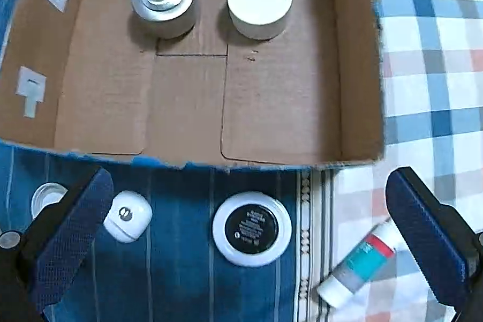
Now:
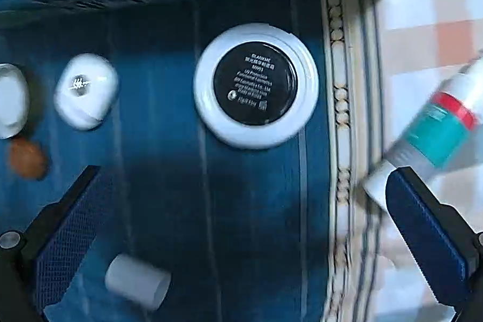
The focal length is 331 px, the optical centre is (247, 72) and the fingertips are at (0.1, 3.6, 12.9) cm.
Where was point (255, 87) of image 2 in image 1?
[252, 231]
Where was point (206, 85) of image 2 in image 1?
[220, 228]
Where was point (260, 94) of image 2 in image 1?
[255, 235]
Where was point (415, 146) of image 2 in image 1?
[350, 267]
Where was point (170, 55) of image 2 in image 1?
[192, 203]
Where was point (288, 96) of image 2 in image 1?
[272, 237]
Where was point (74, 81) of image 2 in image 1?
[120, 211]
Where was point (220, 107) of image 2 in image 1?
[229, 241]
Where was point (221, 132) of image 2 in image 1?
[229, 256]
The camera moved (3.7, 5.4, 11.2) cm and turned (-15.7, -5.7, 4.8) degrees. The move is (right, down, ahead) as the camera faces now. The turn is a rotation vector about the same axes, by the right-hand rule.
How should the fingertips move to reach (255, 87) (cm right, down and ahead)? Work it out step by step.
Same point in image 1: (252, 231)
Lens distortion: too large to triangulate
Depth by eye ≈ 19.0 cm
Right of the camera = (x - centre x) * depth / focal length = (255 - 247) * 19.0 / 331 = 0.5 cm
Down from the camera = (y - centre y) * depth / focal length = (87 - 72) * 19.0 / 331 = 0.9 cm
Offset = (right, down, depth) - fingertips = (0.5, 0.9, 19.0) - (0.1, 3.6, 12.9) = (0.4, -2.7, 6.1) cm
Would the fingertips close on that exact spot? no
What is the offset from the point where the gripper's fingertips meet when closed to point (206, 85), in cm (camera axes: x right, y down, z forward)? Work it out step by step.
Same point in image 1: (220, 228)
Lens distortion: large, but it has little effect on this depth
Without the rotation = (220, 228) rotated by (15.7, 5.7, -4.8) degrees = (262, 128)
Shift in x = 262 - 206 = 56 px
Pixels from centre = 262 - 247 = 15 px
Depth = (focal length * move right - pixels from centre * move ahead) / shift = (331 * 3.7 - 15 * 11.2) / 56 = (1224.7 - 168) / 56 = 1056.7 / 56 = 18.9 cm
Right of the camera = (x - centre x) * depth / focal length = (206 - 247) * 18.9 / 331 = -2.3 cm
Down from the camera = (y - centre y) * depth / focal length = (85 - 72) * 18.9 / 331 = 0.7 cm
Offset = (right, down, depth) - fingertips = (-2.3, 0.7, 18.9) - (0.1, 3.6, 12.9) = (-2.4, -2.9, 6.0) cm
Would the fingertips close on that exact spot? no
